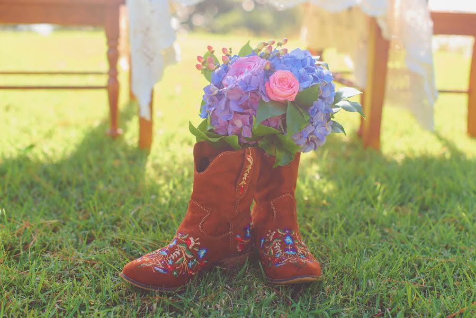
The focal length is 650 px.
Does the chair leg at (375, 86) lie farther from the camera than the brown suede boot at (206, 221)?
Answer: yes
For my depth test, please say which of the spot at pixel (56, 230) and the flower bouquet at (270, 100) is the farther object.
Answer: The spot at pixel (56, 230) is farther.
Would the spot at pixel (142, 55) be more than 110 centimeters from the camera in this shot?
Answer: yes
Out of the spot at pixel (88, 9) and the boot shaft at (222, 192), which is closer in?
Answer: Going with the boot shaft at (222, 192).
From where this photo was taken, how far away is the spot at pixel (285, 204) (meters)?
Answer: It's about 1.146 meters away.
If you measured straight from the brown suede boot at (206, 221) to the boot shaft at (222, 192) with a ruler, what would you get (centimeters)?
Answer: Roughly 6.0 centimeters in a straight line.
